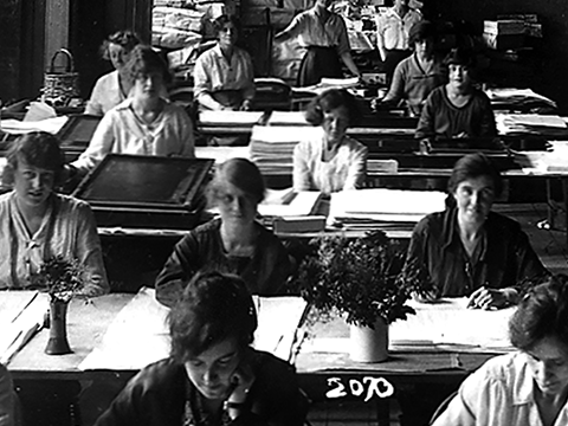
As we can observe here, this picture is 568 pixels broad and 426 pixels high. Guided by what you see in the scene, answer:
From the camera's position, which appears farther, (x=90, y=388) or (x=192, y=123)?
(x=192, y=123)

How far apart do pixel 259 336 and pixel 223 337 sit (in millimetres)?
1168

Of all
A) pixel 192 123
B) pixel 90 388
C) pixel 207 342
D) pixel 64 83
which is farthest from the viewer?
pixel 64 83

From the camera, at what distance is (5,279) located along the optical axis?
506 cm

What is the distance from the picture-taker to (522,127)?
9154 mm

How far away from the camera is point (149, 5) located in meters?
13.3

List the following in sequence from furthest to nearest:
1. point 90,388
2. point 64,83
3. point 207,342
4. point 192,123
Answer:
point 64,83 > point 192,123 > point 90,388 > point 207,342

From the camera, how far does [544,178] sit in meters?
7.96

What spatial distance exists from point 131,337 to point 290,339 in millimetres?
472

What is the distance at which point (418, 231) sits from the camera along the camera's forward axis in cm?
510

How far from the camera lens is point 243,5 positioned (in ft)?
48.5

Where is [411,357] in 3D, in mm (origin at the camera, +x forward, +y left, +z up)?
(4115, -371, -422)

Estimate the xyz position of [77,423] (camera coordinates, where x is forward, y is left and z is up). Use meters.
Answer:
(4.27, 0.61, -0.62)

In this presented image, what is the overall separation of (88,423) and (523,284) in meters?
1.48

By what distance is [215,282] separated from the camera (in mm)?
3227

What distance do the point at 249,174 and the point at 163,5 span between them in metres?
9.94

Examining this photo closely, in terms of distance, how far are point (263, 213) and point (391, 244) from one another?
2.03m

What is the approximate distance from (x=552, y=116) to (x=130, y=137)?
372 cm

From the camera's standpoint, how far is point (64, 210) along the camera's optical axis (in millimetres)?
5084

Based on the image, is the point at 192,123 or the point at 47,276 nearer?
the point at 47,276

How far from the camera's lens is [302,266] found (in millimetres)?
4431

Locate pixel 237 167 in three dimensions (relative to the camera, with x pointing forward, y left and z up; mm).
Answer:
(4842, 157, 155)
